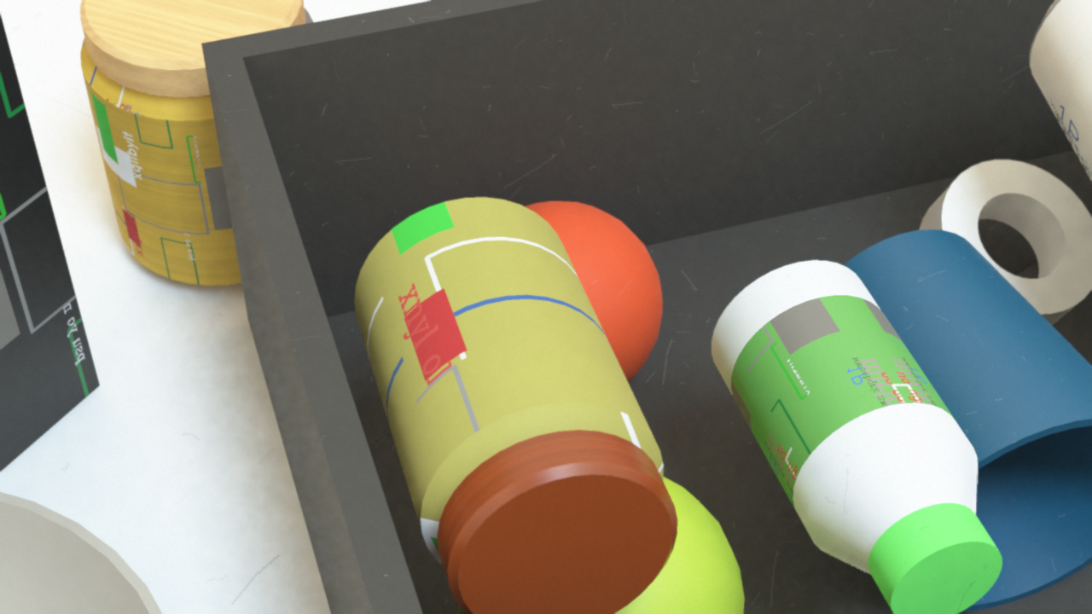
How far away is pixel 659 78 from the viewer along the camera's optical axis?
58.7 centimetres

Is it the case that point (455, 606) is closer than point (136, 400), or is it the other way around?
point (455, 606)

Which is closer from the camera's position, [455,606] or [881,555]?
[881,555]

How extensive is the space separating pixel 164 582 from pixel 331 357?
0.136m

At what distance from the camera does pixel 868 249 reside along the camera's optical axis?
21.40 inches

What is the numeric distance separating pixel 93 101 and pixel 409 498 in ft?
0.549

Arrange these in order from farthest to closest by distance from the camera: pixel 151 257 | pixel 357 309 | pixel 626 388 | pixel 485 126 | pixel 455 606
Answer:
1. pixel 151 257
2. pixel 485 126
3. pixel 455 606
4. pixel 357 309
5. pixel 626 388

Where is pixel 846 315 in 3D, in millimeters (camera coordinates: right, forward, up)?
(80, 478, -2)

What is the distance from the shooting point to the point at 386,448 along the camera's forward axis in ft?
1.893

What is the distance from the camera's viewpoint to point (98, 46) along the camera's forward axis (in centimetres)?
56.6

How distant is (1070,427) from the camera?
1.569 ft

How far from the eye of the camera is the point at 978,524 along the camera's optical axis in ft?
1.445

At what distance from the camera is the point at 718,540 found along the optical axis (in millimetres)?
476

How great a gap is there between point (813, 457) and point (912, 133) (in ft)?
0.735

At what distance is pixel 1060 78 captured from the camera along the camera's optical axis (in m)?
0.524

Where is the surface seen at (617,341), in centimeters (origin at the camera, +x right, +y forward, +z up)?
(2.2, 55.0, -1.1)

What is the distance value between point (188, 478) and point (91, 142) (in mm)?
173
